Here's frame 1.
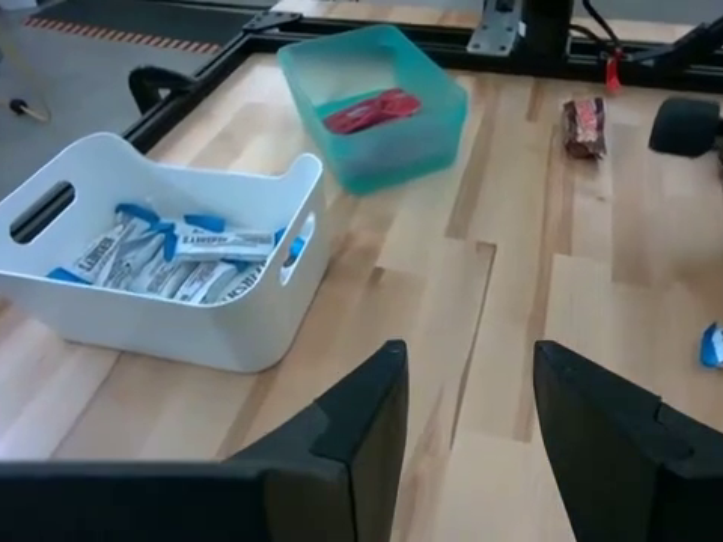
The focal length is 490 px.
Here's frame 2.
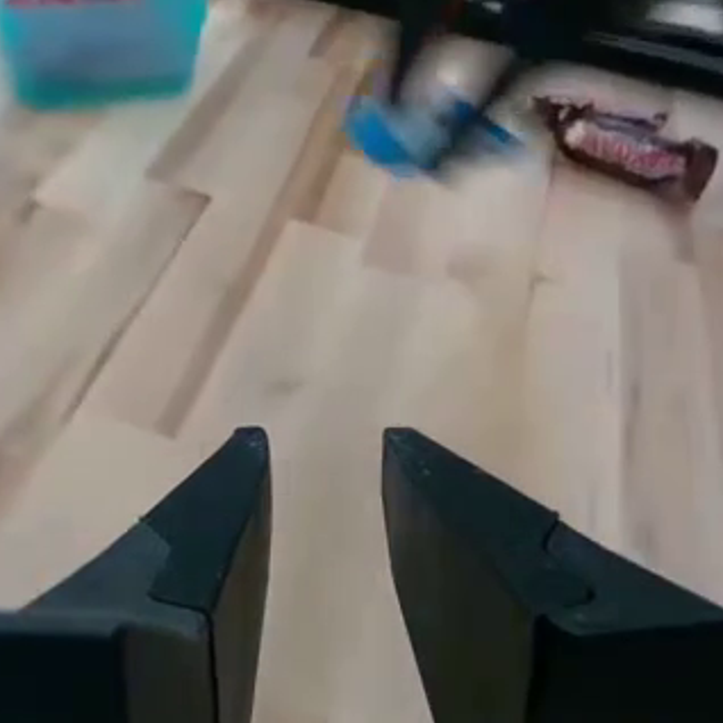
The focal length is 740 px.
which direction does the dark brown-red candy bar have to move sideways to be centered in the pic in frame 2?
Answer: left
